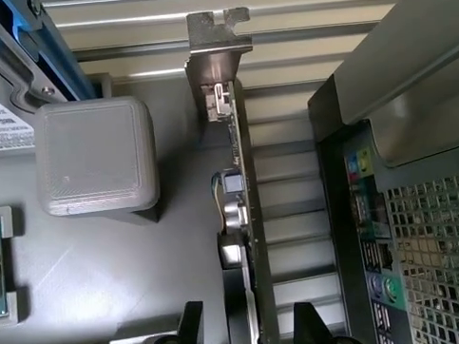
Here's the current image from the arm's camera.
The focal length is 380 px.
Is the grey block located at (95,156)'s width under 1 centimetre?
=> nope
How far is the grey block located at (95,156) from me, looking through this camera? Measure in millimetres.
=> 89 millimetres
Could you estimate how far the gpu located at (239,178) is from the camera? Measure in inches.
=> 6.1 inches
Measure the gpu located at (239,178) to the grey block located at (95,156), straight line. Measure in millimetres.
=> 75 millimetres
